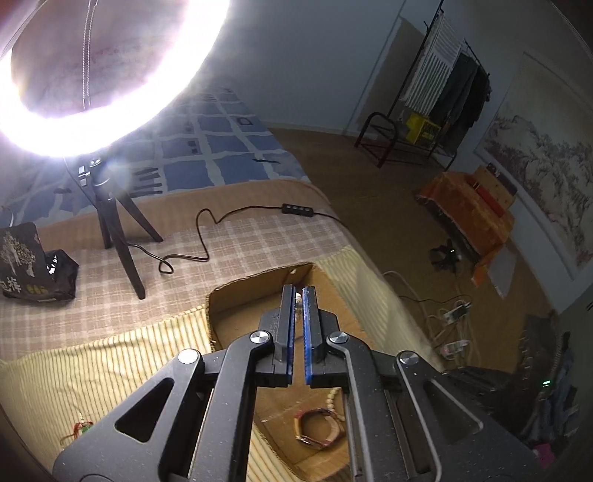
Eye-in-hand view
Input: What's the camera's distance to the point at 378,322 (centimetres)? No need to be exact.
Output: Somewhere near 36 cm.
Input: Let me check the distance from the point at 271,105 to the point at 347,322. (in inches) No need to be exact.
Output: Around 65 in, point to point.
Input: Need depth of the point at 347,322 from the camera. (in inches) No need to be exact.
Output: Close to 12 in.
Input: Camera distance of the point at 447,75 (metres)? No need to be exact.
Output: The point at 447,75 sits about 1.30 m away.
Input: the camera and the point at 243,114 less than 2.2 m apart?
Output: Yes
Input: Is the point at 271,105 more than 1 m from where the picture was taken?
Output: Yes
